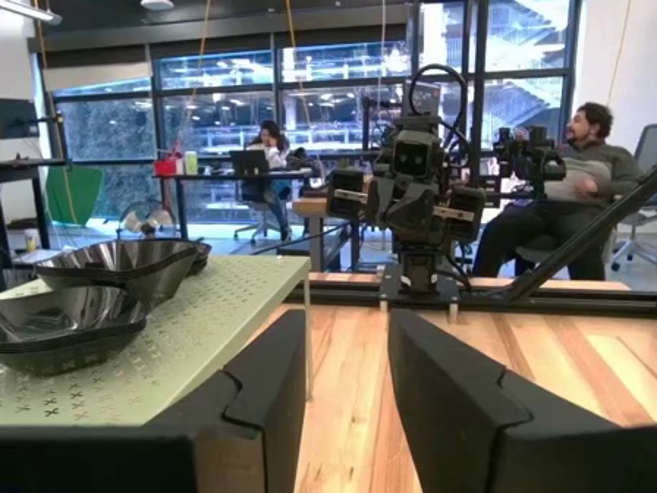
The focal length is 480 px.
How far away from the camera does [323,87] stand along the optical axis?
153.67 inches

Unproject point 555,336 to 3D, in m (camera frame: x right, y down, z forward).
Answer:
(0.304, 0.122, 0.650)

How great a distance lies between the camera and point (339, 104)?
3.903 meters

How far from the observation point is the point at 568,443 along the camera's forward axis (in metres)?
0.047

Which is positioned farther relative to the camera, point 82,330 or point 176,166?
point 176,166

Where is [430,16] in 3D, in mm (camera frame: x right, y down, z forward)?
(768, -1738, 3637)

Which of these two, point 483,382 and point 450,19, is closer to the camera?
point 483,382

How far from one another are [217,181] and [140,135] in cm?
101.9

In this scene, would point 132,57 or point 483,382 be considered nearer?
point 483,382

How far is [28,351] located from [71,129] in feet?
15.513

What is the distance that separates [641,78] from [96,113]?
4.395 meters

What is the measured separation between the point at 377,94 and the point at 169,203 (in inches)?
78.36

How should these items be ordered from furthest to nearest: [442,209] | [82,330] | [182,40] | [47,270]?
[182,40], [442,209], [47,270], [82,330]

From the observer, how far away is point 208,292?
37.1 cm

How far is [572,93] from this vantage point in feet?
11.892

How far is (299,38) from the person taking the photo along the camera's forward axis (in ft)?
12.680

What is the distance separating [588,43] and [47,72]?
4496mm

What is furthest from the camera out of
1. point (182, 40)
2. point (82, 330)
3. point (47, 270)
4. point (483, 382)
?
point (182, 40)

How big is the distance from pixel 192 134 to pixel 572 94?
10.019ft

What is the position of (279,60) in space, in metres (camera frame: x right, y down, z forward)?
(-0.410, -1.532, 3.920)

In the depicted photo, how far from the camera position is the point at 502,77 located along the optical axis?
3767 millimetres

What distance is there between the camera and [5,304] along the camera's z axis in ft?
0.859

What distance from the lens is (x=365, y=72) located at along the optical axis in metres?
3.843
